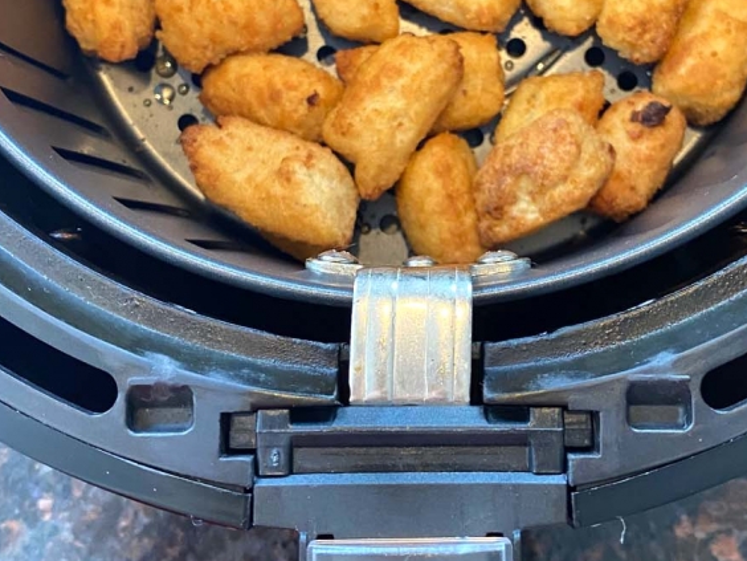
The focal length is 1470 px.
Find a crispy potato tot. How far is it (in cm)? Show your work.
Pixel: (274, 183)
Opposite edges: (183, 131), (354, 228)
Size in pixels = sqrt((354 - 183)^2 + (228 - 131)^2) = 197 px
Real size: about 4.2 cm
Depth = focal length * real size / size in pixels = 1470 * 4.2 / 197 = 31.3 cm
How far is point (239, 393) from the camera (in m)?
0.240
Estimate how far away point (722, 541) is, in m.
0.333
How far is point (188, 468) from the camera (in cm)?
23.9
